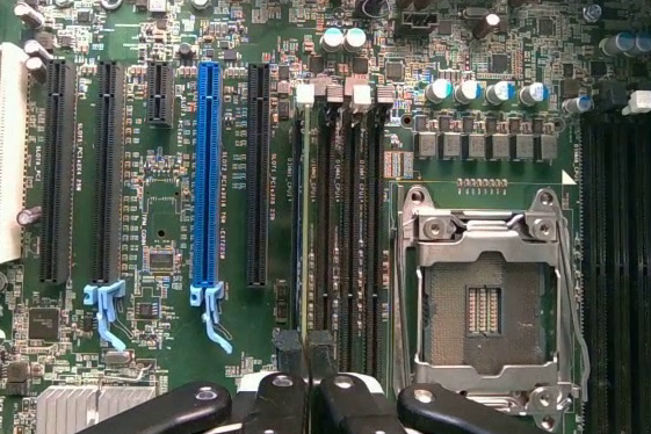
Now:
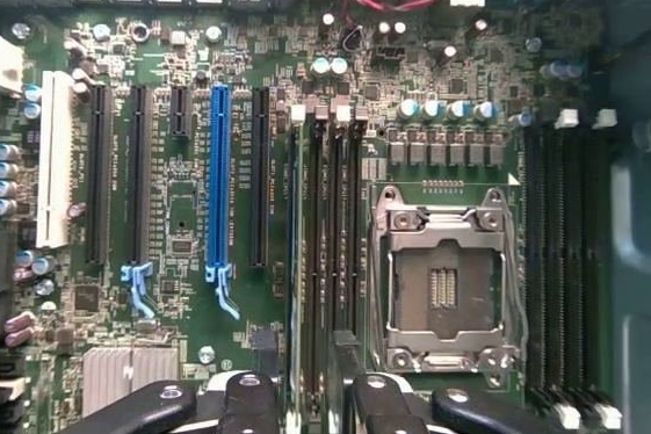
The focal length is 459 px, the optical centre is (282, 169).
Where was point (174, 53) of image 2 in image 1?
[153, 23]
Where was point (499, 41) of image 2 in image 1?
[550, 9]
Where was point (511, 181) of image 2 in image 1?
[565, 180]
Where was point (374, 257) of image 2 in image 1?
[399, 273]
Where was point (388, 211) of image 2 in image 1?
[415, 217]
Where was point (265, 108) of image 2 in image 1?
[264, 89]
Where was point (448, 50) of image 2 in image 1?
[490, 18]
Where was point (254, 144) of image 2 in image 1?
[251, 134]
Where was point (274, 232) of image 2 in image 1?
[275, 243]
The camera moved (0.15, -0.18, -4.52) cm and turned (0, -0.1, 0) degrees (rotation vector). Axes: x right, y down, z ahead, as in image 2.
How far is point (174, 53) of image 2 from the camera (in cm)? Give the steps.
Match in image 1: (153, 23)
Lens distortion: small
With the camera's turn undone = (153, 23) rotated by (0, 0.1, 0) degrees = (154, 23)
Disparity in y = 23 - 53 = -30 px
Pixels from centre = 23 - 169 = -146 px
Depth = (focal length × move down - pixels from centre × move ahead) / disparity = (459 × (-0.18) - (-146) × (-4.52)) / (-30) = (-82.62 - 659.92) / (-30) = -742.54 / (-30) = 24.8 cm
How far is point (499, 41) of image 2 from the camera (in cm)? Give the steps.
Match in image 1: (550, 9)
Lens distortion: small
With the camera's turn undone = (550, 9) rotated by (0, 0.1, 0) degrees = (551, 9)
Disparity in x = 551 - 499 = 52 px
Pixels from centre = 551 - 282 = 269 px
Depth = (focal length × move right - pixels from centre × move ahead) / disparity = (459 × 0.15 - 269 × (-4.52)) / 52 = (68.85 - (-1215.88)) / 52 = 1284.73 / 52 = 24.7 cm
